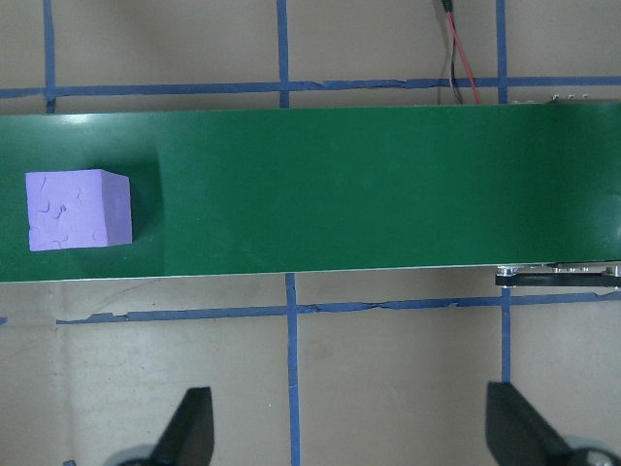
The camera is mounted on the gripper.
Would point column 400, row 303 be more than 200 mm from the camera in this shot? True or false? -> True
is point column 568, row 283 further away than 200 mm from cam
True or false? -> True
I want to know how far point column 579, row 132 is from the camera. (Unit: mm) -> Approximately 425 mm
delta depth point column 371, row 279 vs point column 189, row 126, in mm? -> Approximately 90 mm
Give me the direct distance from point column 579, row 132 to point column 392, row 166. (Unit: mm) -> Approximately 183 mm
Is point column 571, row 262 nearer than 940 mm to the camera or not? True or false? -> True
